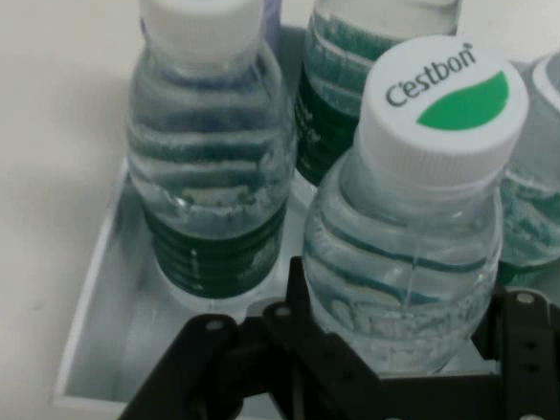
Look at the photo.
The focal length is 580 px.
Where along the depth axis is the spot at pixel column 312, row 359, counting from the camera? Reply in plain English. The distance from the camera to the spot at pixel column 312, row 359 comes out to 11.7 cm.
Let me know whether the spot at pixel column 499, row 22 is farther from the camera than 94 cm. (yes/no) no
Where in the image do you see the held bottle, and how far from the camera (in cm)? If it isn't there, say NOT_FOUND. column 409, row 264, 14.2 cm
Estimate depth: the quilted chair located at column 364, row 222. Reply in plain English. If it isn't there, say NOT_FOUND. NOT_FOUND
